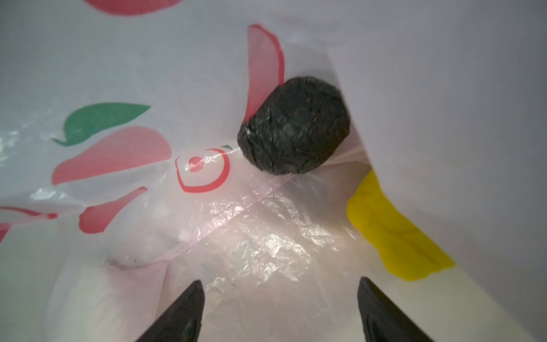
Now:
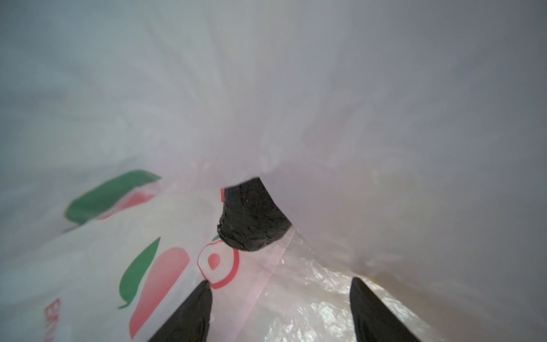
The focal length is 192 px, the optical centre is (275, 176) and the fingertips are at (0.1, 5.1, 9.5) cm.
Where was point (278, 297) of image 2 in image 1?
[255, 223]
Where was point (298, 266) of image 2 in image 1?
[288, 205]
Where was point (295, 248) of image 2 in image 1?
[292, 188]
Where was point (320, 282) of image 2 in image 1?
[301, 227]
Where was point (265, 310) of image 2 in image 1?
[238, 230]
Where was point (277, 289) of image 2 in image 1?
[257, 217]
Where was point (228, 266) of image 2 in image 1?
[212, 177]
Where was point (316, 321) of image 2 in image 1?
[283, 257]
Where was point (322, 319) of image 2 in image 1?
[289, 257]
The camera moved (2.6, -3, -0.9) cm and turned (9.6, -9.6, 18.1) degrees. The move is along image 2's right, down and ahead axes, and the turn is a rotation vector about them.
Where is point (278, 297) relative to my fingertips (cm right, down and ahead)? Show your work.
Match in image 1: (255, 223)
Lens distortion: small, but non-square pixels can throw off triangulation
Depth by eye ≈ 17.2 cm
Right of the camera ≈ 0.3 cm
Down from the camera ≈ 10.1 cm
From the fingertips = (right, down, depth) - fingertips = (0.3, 10.1, 17.2) - (0.1, 5.1, 9.5) = (0.2, 5.0, 7.7) cm
Would the fingertips close on that exact spot? no
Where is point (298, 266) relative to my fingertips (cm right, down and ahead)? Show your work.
Match in image 1: (288, 205)
Lens distortion: small, but non-square pixels can throw off triangulation
Depth by eye ≈ 16.8 cm
Right of the camera ≈ 2.0 cm
Down from the camera ≈ 7.3 cm
From the fingertips = (right, down, depth) - fingertips = (2.0, 7.3, 16.8) - (0.1, 5.1, 9.5) = (1.9, 2.2, 7.3) cm
Would the fingertips close on that exact spot? no
